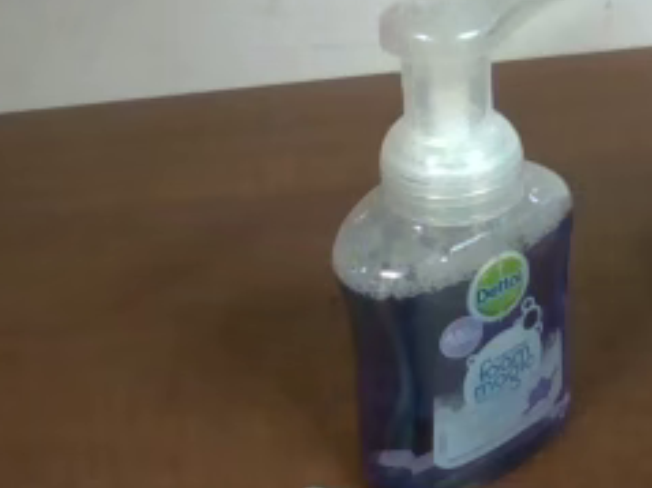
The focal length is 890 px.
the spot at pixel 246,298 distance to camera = 0.420 m.
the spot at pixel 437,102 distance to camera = 0.243 m.
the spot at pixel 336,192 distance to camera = 0.493 m.
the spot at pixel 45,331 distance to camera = 0.419 m.
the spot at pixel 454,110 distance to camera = 0.245 m.
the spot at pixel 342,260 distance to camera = 0.267 m.
